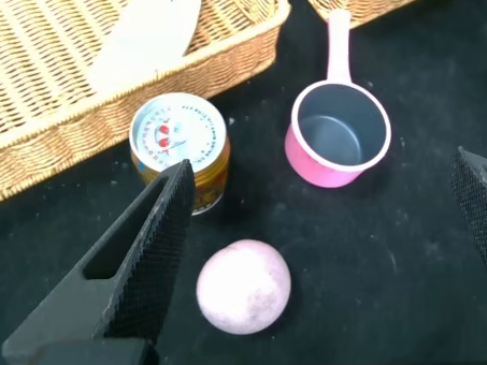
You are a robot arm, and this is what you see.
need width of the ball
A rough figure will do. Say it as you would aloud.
Three inches.

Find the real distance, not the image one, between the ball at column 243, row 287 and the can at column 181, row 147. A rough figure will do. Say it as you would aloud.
Four inches.

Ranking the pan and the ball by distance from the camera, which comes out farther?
The pan.

